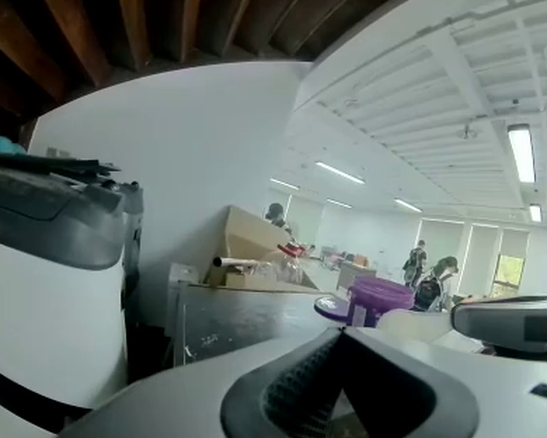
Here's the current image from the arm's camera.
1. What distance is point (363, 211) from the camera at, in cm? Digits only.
487.5
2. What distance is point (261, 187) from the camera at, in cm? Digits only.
173.5
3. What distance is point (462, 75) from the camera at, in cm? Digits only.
93.7
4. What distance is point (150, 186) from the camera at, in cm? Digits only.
141.8
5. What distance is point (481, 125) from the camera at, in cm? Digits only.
123.8
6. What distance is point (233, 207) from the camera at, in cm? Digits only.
163.9
